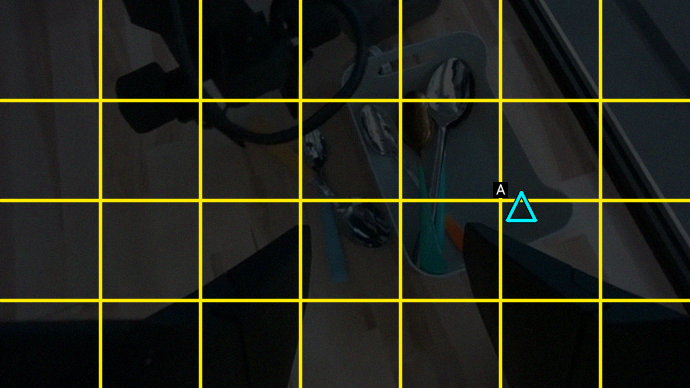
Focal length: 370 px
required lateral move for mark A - right
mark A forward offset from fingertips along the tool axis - 0.223 m
